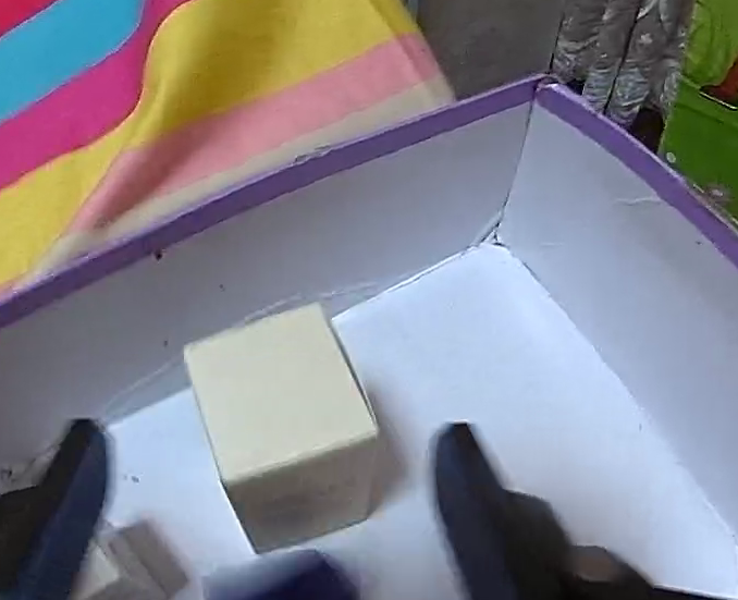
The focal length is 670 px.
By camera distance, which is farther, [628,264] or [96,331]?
[628,264]

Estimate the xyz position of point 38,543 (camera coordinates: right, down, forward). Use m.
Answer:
(-0.043, 0.034, 0.078)

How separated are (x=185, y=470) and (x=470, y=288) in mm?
169

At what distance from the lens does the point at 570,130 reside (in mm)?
274

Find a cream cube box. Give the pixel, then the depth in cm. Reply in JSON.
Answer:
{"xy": [285, 429], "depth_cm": 20.1}

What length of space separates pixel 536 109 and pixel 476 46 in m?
0.730

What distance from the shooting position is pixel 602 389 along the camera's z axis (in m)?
0.321

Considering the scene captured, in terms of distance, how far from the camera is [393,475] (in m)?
0.292

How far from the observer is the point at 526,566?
0.268ft

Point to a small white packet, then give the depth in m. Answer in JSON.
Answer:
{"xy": [133, 576], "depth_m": 0.213}

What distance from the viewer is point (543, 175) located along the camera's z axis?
30.6 centimetres

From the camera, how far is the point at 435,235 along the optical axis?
1.081 feet

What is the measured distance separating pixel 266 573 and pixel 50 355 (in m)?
0.124

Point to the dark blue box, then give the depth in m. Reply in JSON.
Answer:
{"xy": [285, 592], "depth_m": 0.254}

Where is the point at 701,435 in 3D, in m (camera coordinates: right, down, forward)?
(0.157, 0.064, 0.284)

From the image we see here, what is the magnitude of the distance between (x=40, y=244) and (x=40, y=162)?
0.041 meters

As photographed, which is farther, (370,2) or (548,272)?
(548,272)

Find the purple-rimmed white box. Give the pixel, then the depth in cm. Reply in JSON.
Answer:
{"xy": [699, 277], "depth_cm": 25.5}

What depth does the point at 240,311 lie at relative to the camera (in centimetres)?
28.5

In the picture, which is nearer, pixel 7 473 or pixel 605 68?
pixel 7 473

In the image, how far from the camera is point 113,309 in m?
0.234
